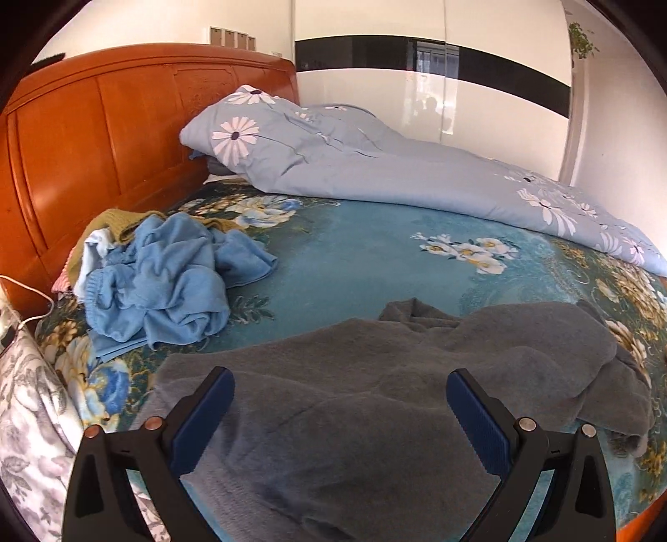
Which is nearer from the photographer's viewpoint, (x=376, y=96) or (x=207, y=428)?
(x=207, y=428)

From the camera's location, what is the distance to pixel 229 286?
0.359 metres

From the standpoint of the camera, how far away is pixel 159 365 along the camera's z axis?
0.245 meters

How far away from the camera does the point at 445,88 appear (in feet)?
3.979

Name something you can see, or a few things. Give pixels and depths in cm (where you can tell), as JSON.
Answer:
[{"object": "gray sweater", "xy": [375, 400]}, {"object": "bedspread", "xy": [359, 259], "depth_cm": 42.1}]

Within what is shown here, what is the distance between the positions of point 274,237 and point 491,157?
180.0cm

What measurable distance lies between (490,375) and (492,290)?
0.214 meters

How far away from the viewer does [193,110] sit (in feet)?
1.970

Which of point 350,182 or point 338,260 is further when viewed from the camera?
point 350,182

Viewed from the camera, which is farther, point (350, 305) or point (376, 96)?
point (376, 96)

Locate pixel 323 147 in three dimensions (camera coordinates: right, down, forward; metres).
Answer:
(-0.049, -0.483, 0.749)

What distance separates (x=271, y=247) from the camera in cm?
45.5

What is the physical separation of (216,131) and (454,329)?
2.421 ft

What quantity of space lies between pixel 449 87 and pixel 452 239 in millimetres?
1580

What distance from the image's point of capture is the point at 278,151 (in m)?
0.630

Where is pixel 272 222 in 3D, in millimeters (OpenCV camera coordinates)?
(-147, -158, 541)

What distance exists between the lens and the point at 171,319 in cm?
24.8

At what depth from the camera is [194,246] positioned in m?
0.281
